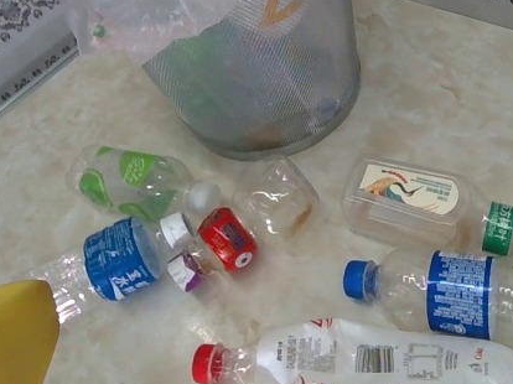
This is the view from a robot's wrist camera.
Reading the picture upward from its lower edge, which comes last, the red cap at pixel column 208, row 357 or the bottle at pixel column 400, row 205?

the bottle

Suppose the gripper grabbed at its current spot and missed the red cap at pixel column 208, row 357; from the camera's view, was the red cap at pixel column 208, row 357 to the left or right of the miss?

left

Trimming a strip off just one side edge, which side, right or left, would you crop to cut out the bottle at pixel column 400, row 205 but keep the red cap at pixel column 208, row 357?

right

